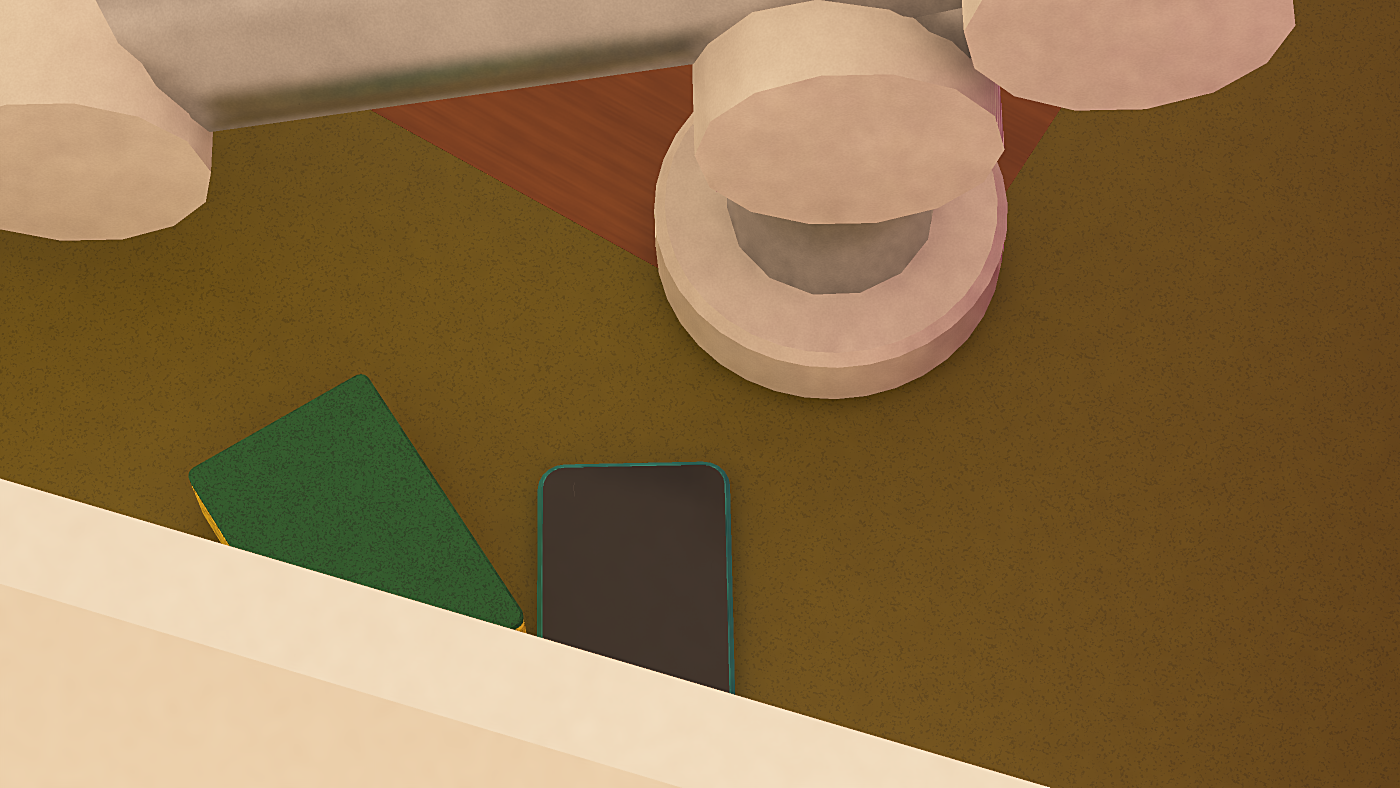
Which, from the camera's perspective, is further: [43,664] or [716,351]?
[716,351]

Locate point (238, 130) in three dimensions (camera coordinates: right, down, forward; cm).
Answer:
(-17.8, -10.2, 119.9)

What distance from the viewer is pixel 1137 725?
43.09 inches

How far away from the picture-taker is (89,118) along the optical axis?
3.417ft

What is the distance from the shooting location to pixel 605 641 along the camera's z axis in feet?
3.611

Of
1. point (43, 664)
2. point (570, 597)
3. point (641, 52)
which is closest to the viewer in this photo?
point (43, 664)

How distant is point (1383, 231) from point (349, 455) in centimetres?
39.8

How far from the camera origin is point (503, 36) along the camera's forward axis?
1004 mm

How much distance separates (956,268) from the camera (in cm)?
113.1

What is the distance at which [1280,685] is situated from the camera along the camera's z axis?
1100 millimetres

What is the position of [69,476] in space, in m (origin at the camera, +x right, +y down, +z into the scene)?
(-0.231, 0.030, 1.138)

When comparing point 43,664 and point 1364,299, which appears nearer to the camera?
point 43,664

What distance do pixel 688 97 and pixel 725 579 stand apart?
20.4 centimetres

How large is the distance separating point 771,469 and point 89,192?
0.264 metres

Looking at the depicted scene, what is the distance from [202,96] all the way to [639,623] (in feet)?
0.786

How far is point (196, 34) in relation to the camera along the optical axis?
3.405 ft

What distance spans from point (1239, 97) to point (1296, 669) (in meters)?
0.234

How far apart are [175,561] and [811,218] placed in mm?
479

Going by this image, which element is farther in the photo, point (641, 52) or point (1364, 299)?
point (1364, 299)

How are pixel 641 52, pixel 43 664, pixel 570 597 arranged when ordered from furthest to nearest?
pixel 570 597, pixel 641 52, pixel 43 664

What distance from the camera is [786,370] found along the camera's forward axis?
1.127m

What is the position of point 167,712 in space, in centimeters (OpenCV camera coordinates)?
(-10.8, 6.5, 63.3)

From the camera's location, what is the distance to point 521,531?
1128 millimetres
